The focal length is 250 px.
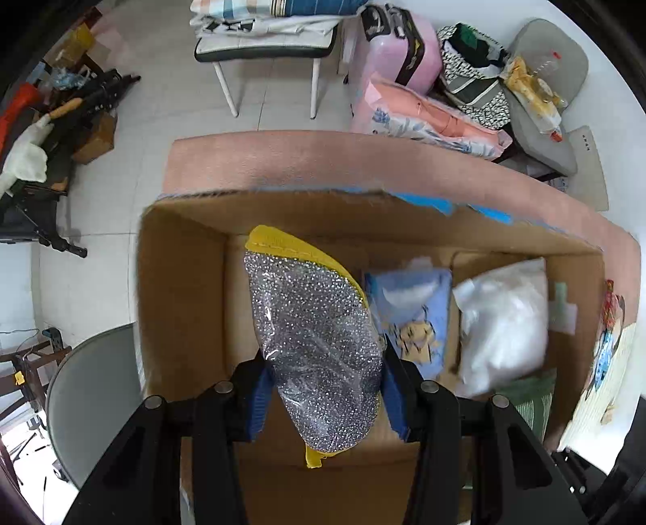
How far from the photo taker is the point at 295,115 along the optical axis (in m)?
0.89

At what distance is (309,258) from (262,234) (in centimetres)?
2.1

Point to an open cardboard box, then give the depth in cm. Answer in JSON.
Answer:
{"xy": [182, 283], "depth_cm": 13.0}

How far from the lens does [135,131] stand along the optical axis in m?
0.83

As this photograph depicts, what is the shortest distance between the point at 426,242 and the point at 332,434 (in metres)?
0.15

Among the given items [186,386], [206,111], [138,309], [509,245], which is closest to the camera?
[138,309]

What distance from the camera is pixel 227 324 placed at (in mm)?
193

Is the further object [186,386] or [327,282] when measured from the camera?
[186,386]

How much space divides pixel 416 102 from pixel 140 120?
127.7 centimetres

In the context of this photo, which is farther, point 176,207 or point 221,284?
point 221,284

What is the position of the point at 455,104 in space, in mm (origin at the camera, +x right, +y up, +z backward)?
(418, 534, -569)

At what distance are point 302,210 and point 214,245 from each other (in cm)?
8.7

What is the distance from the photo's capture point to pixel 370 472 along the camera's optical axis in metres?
0.20

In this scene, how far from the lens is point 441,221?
0.12m

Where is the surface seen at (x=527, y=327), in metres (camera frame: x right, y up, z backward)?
(0.168, -0.045, -0.149)

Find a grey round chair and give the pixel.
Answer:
[93, 400]

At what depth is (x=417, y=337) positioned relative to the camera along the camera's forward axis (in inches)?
7.00

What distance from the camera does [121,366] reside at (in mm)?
185

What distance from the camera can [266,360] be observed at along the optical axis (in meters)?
0.10
